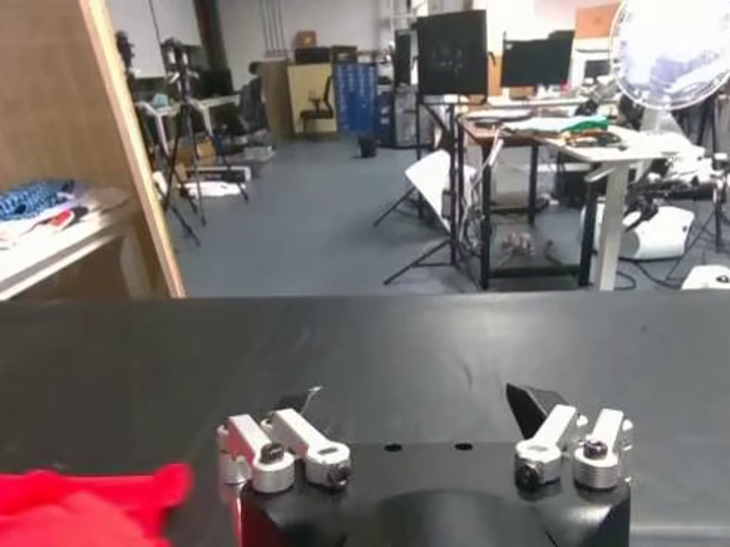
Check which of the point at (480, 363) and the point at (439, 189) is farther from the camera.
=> Comparing the point at (480, 363) with the point at (439, 189), the object at greater depth is the point at (439, 189).
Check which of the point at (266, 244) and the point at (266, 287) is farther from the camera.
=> Comparing the point at (266, 244) with the point at (266, 287), the object at greater depth is the point at (266, 244).
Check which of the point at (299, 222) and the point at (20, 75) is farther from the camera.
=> Comparing the point at (299, 222) with the point at (20, 75), the object at greater depth is the point at (299, 222).
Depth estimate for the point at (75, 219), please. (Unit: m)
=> Along the camera's viewing axis, the point at (75, 219) is 1.10 m out.
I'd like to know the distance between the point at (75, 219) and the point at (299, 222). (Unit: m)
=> Taking depth into account, the point at (75, 219) and the point at (299, 222) are 2.60 m apart.
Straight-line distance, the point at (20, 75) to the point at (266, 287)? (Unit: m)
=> The point at (20, 75) and the point at (266, 287) are 1.50 m apart.
